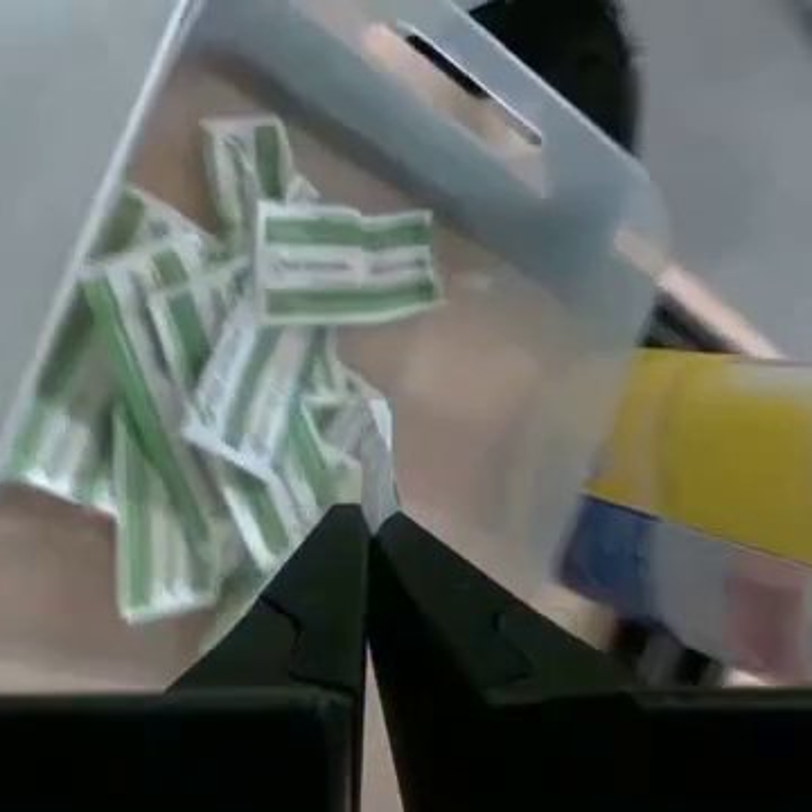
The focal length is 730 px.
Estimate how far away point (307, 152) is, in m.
0.222
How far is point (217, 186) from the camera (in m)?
0.201
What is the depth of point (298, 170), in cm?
22.2
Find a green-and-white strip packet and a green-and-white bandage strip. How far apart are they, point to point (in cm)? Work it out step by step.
Green-and-white strip packet: pixel (346, 271), depth ≈ 21.9 cm
Green-and-white bandage strip: pixel (251, 382), depth ≈ 20.4 cm
Difference in the image plane ≈ 4.3 cm
Depth difference = 21.9 - 20.4 = 1.5 cm
Distance = √(difference in the image plane² + depth difference²) = √(4.3² + 1.5²) = 4.6 cm
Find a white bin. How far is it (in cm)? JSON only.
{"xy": [55, 91], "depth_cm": 18.1}
